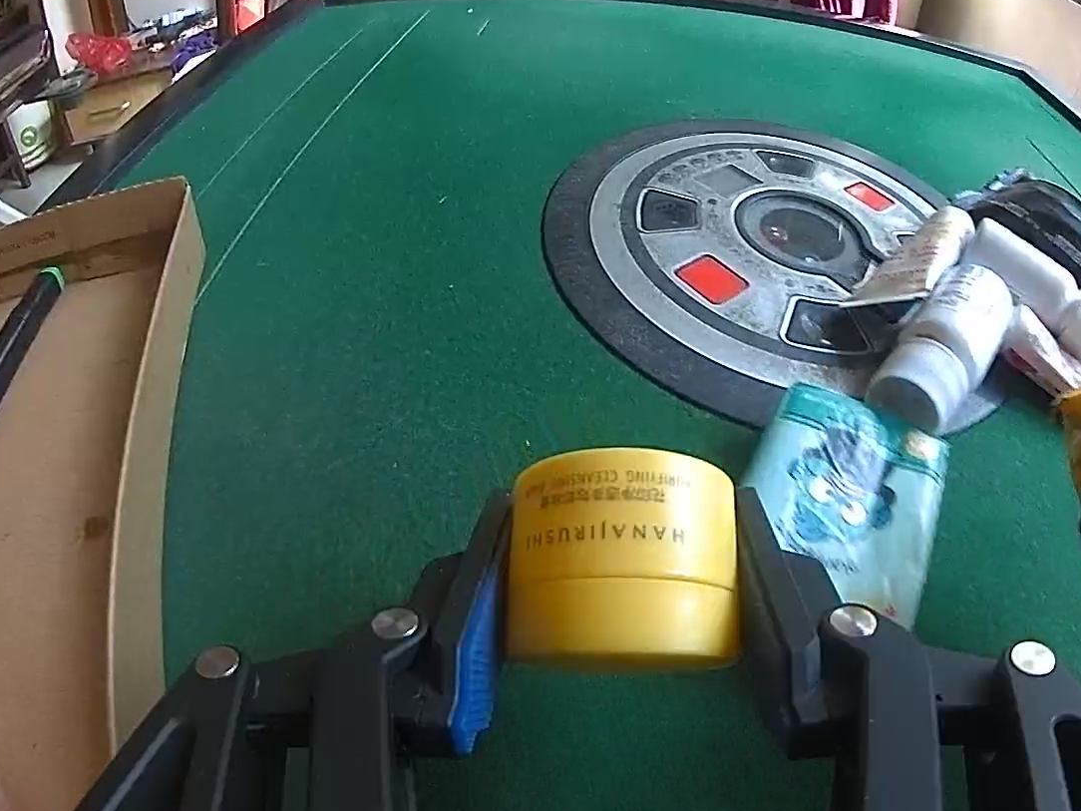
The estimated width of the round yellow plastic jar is 3.6 cm.
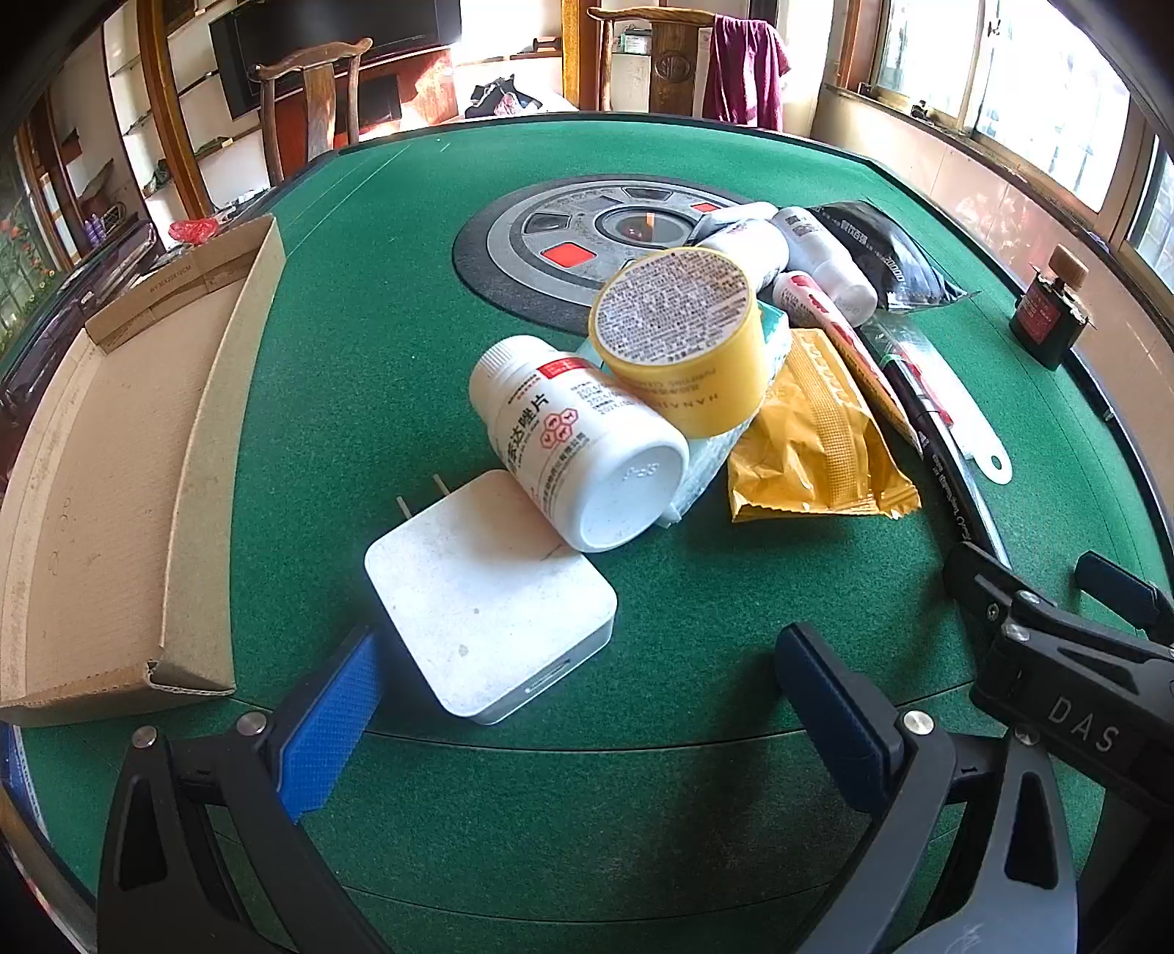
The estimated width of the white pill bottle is 3.1 cm.
